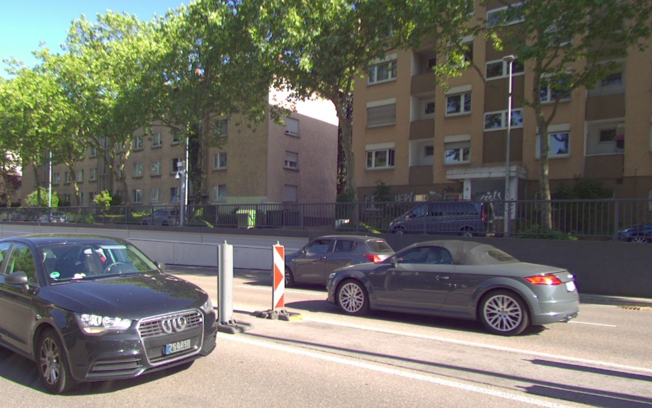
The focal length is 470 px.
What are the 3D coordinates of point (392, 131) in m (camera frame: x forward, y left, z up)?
(30.57, -4.12, 4.48)

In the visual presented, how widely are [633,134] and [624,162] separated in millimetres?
1295

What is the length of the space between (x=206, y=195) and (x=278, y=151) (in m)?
8.01

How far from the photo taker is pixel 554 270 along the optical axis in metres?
6.72

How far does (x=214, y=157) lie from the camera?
133ft

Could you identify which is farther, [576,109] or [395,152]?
[395,152]

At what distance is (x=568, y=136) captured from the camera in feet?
82.2

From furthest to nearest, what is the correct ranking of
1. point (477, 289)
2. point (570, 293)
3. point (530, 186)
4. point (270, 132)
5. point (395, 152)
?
1. point (270, 132)
2. point (395, 152)
3. point (530, 186)
4. point (477, 289)
5. point (570, 293)

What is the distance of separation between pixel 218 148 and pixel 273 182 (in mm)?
5797

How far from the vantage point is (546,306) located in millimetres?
6745

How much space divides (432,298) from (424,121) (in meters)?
23.1

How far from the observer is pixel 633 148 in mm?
23386

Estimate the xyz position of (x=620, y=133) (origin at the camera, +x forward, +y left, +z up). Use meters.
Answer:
(24.55, -14.14, 3.28)

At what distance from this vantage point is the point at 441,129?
28.7m

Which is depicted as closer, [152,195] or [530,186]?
[530,186]

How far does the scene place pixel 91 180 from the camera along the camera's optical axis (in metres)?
54.0

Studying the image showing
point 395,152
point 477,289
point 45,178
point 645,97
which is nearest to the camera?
point 477,289

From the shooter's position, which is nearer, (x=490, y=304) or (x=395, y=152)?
(x=490, y=304)

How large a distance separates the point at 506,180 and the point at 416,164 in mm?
7139

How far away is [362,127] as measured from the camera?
105 feet

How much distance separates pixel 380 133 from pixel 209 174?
1693 centimetres

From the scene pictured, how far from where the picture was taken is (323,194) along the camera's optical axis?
42961 millimetres

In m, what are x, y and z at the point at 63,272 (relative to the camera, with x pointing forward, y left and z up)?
(6.05, 3.61, -0.91)
